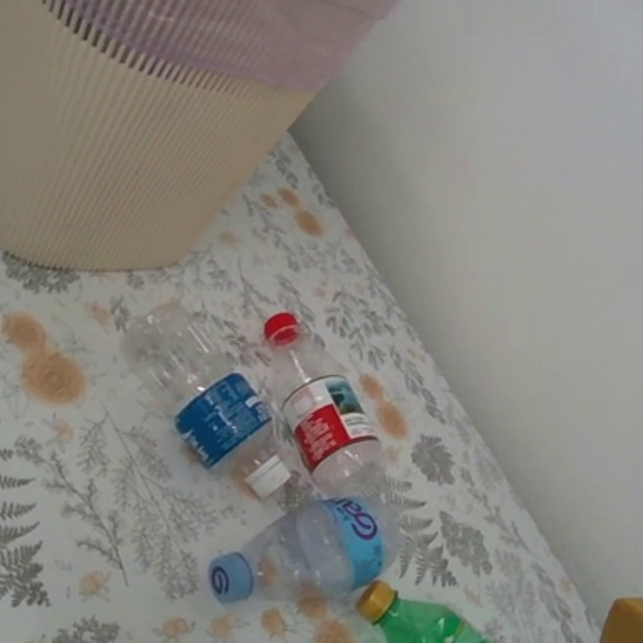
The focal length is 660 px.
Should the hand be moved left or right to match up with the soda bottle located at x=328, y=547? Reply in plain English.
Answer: With respect to the fingers, the soda bottle located at x=328, y=547 is located on the right.
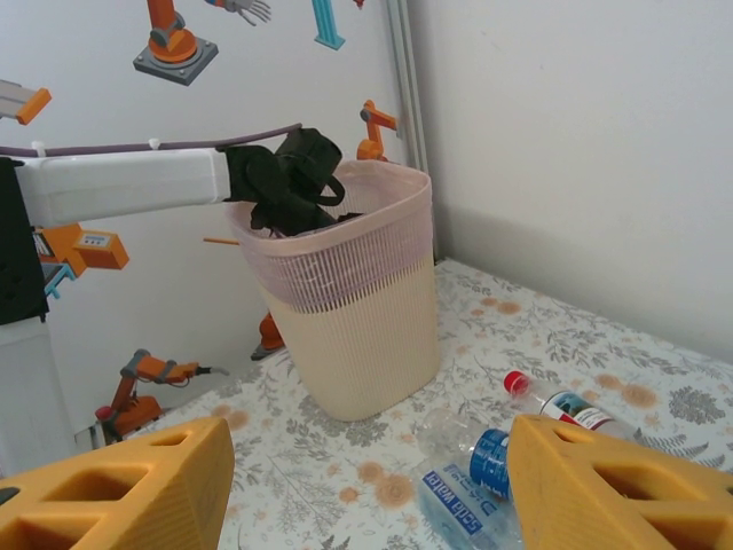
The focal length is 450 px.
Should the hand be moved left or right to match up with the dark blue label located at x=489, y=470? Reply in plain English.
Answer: With respect to the fingers, the dark blue label located at x=489, y=470 is located on the right.
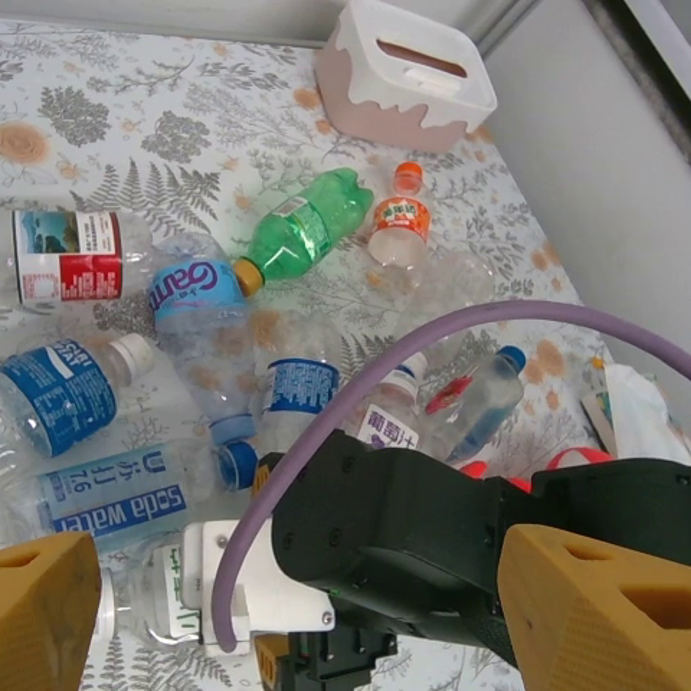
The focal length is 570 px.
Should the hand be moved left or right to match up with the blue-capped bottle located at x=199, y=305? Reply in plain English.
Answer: With respect to the fingers, the blue-capped bottle located at x=199, y=305 is located on the left.
